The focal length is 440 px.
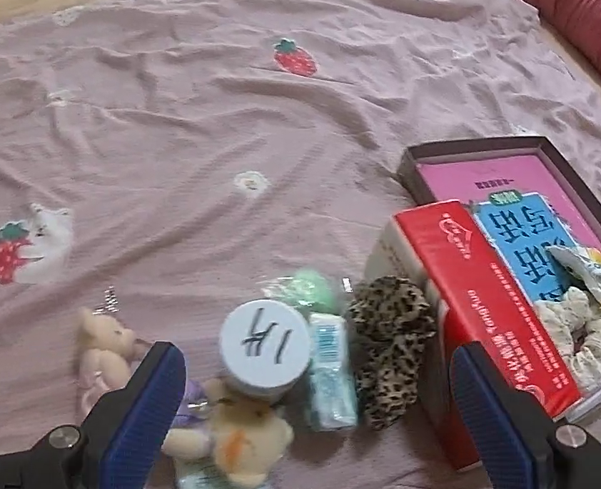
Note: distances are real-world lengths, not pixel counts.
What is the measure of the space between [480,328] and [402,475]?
4.73 inches

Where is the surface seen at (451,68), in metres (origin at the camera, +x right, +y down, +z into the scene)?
(0.222, -0.259, 0.584)

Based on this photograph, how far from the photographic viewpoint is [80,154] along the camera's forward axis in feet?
1.361

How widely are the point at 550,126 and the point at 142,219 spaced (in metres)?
0.555

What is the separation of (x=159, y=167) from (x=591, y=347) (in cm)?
43.5

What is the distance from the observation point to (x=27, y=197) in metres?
0.370

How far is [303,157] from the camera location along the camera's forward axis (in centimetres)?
44.8

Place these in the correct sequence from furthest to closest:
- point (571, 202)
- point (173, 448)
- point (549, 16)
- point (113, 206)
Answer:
point (549, 16) > point (571, 202) > point (113, 206) > point (173, 448)

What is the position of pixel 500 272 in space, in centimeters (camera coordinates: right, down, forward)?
(14.1, 2.1, 28.7)

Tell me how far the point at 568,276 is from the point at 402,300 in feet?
0.819

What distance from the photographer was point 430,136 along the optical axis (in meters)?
0.493

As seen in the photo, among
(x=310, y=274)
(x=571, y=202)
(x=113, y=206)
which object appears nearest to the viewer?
(x=310, y=274)

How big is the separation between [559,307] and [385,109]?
0.306 m

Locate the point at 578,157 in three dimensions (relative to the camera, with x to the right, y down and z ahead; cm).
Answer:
(36.7, -11.2, 48.8)

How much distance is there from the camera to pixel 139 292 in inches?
13.06

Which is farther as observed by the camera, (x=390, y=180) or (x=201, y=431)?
(x=390, y=180)

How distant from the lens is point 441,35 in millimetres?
662

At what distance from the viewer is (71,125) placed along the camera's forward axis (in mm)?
436

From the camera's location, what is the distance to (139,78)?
0.492 meters

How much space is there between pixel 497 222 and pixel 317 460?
0.977ft

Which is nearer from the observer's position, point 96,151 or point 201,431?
point 201,431

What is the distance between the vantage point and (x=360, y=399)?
0.296 m
